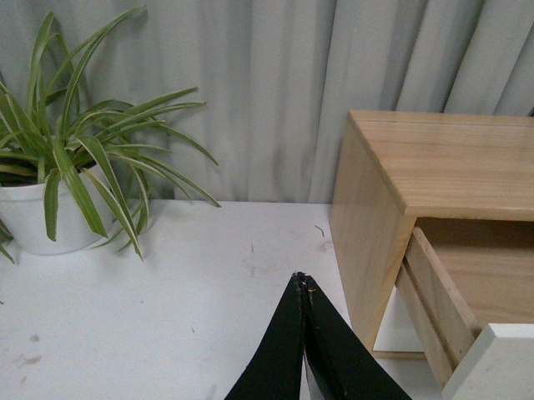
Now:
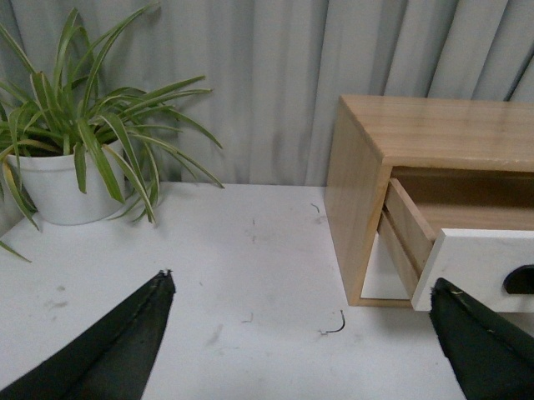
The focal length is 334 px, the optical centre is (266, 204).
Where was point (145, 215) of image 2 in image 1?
[131, 244]
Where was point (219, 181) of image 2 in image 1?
[214, 199]
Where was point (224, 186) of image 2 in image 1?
[220, 204]
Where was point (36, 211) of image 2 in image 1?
[12, 238]
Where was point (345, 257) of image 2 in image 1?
[355, 301]
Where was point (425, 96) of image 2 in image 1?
[443, 110]
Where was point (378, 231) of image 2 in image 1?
[396, 284]
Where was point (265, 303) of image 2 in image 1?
hidden
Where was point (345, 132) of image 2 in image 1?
[354, 156]
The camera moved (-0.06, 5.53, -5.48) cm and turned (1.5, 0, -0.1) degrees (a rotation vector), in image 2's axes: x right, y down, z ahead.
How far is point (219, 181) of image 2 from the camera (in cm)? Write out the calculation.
In image 1: (214, 199)
Lens distortion: small
Corrected for the turn = (214, 199) rotated by (-1.5, 0, 0.1) degrees = (214, 208)
Disparity in y = 208 - 181 = 27 px
Pixels from centre = 208 - 204 = 4 px
Depth = (focal length * move down - pixels from centre * move ahead) / disparity = (334 * 5.53 - 4 * (-5.48)) / 27 = (1847.02 - (-21.92)) / 27 = 1868.94 / 27 = 69.2 cm
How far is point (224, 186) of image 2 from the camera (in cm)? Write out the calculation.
In image 1: (220, 204)
Lens distortion: small
Corrected for the turn = (220, 204) rotated by (-1.5, 0, 0.1) degrees = (220, 213)
Disparity in y = 213 - 186 = 27 px
Pixels from centre = 213 - 204 = 9 px
Depth = (focal length * move down - pixels from centre * move ahead) / disparity = (334 * 5.53 - 9 * (-5.48)) / 27 = (1847.02 - (-49.32)) / 27 = 1896.34 / 27 = 70.2 cm
